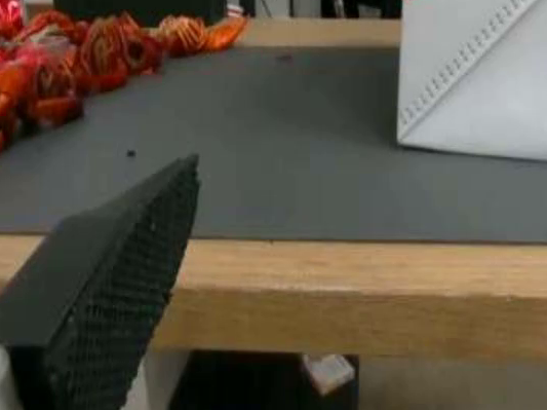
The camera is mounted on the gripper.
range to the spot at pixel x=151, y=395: 121 cm
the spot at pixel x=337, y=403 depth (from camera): 126 cm
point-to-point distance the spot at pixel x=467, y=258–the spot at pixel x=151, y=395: 111 cm
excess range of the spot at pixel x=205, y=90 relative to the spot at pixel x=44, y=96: 6 cm
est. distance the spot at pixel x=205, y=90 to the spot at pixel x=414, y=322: 29 cm
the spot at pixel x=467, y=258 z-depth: 19 cm
